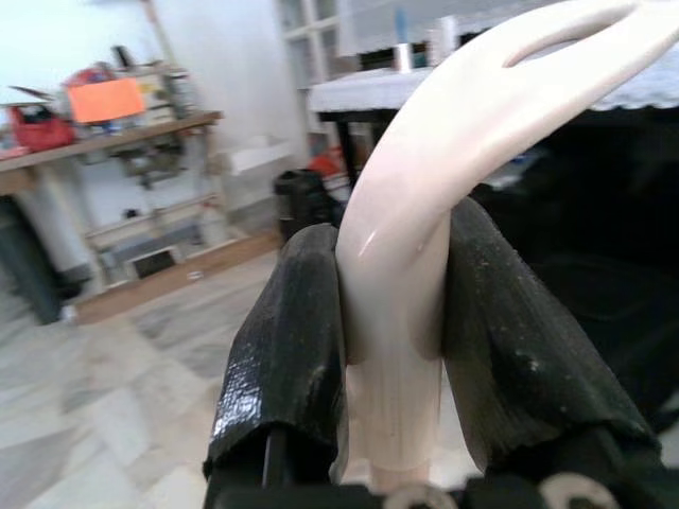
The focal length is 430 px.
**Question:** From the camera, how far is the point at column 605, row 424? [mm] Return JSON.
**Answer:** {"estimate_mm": 81}

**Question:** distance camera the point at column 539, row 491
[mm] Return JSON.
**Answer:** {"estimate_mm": 75}

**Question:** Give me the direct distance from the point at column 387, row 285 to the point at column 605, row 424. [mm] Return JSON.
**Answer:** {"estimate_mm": 52}

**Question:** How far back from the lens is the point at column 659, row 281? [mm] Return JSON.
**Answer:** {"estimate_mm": 937}

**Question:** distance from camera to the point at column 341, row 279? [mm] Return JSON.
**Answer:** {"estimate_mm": 75}

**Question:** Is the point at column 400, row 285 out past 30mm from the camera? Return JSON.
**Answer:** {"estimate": true}

